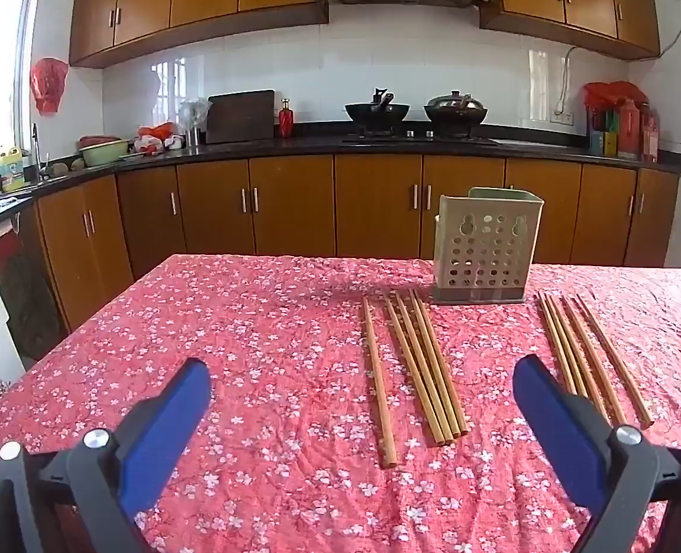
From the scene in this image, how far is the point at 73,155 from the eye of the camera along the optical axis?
1.78 meters

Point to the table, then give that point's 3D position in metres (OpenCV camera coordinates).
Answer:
(260,525), at (-0.055, 0.162, 0.192)

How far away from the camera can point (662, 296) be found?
0.43 meters

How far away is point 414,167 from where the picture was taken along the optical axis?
4.855 ft

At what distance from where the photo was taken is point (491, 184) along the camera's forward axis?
4.851 ft

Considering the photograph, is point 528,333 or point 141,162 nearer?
point 528,333

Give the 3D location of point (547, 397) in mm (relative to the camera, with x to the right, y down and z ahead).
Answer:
(55, 33, 82)

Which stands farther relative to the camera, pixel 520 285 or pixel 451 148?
pixel 451 148

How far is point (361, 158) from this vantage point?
4.860 feet

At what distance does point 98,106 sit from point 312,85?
1.56 m

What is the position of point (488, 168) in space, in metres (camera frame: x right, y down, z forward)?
(0.644, -0.472, 1.449)

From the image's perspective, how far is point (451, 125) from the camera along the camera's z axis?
1.61 meters

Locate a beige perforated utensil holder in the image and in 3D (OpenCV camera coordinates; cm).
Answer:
(484, 247), at (17.9, -3.5, 42.6)

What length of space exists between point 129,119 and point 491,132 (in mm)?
2359

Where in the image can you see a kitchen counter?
(307, 148)

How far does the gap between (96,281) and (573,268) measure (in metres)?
1.86

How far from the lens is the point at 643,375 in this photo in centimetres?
28.0

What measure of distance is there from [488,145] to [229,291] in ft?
4.74

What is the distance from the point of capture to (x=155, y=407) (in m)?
0.08

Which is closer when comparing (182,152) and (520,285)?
(520,285)
